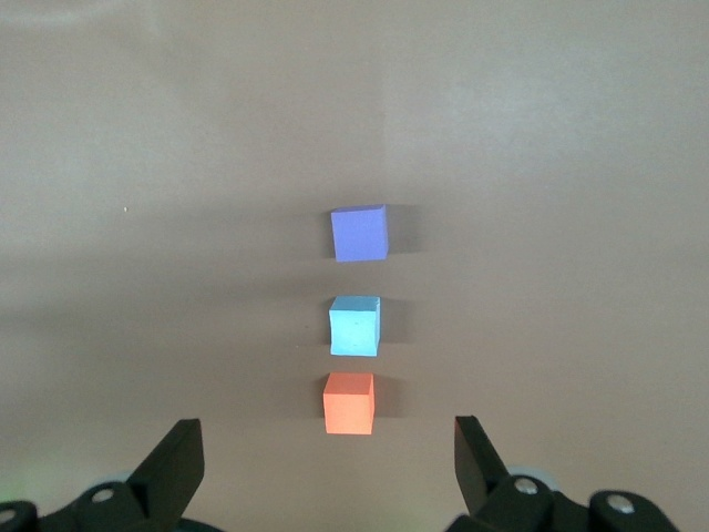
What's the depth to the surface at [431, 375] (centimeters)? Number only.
60.9
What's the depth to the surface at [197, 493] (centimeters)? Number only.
72.9
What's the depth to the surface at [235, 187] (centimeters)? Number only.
57.5
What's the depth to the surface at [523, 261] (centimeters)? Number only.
54.8
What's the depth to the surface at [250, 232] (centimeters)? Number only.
58.9
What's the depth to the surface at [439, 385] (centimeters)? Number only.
61.2
